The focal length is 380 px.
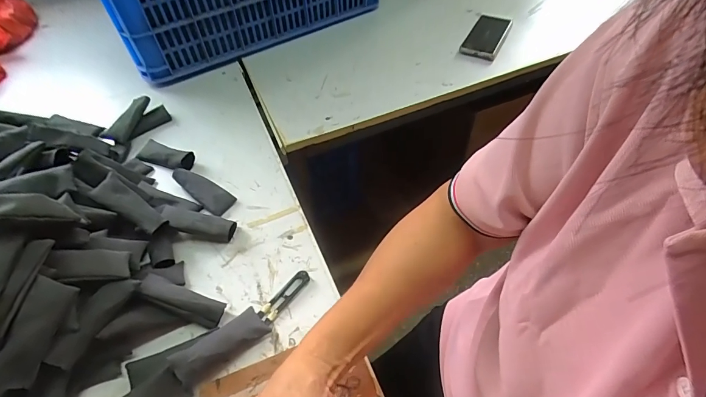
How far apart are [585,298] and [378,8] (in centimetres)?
87.6

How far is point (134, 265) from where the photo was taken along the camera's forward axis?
0.467 m

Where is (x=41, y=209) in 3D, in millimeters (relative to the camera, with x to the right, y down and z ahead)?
(-317, 11, 389)

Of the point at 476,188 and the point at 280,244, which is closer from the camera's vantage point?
the point at 476,188

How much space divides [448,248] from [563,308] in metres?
0.115

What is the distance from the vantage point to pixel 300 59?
898mm

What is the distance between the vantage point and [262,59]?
2.802ft

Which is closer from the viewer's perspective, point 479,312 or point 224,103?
point 479,312

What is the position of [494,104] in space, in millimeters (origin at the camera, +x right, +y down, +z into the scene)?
(316, -210, 854)

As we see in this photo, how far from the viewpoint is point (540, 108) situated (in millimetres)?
258

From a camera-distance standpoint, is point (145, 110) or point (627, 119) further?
point (145, 110)

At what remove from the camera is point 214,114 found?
728mm

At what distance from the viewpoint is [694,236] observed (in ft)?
0.526

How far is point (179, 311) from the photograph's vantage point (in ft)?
1.488

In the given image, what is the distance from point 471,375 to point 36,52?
1142 mm

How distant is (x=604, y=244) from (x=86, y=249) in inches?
19.68

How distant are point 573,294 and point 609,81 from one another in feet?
0.433

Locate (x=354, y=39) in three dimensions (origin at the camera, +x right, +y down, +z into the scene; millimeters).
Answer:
(4, -399, 961)

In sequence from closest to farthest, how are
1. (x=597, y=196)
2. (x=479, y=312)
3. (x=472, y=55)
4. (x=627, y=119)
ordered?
1. (x=627, y=119)
2. (x=597, y=196)
3. (x=479, y=312)
4. (x=472, y=55)

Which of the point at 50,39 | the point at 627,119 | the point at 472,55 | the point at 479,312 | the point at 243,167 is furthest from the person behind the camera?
the point at 50,39

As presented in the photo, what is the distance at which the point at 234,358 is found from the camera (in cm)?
43.5

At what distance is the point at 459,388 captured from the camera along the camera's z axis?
16.04 inches

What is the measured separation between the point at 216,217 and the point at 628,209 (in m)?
0.479
